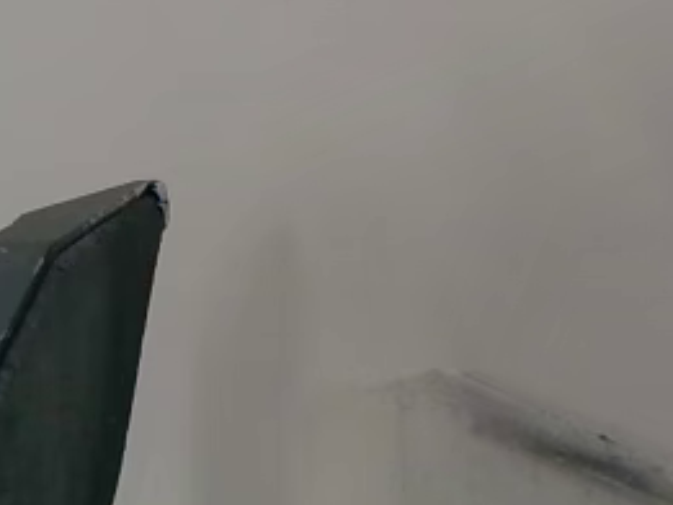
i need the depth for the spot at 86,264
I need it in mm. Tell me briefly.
I'd estimate 83 millimeters.
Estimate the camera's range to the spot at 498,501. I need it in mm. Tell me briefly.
Its depth is about 144 millimeters.
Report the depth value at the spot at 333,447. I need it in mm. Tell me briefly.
Its depth is about 150 millimeters.
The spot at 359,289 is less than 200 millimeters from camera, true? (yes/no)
Yes
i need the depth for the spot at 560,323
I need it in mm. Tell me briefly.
Roughly 146 millimeters.
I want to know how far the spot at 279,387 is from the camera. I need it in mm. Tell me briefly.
154 millimeters from the camera.
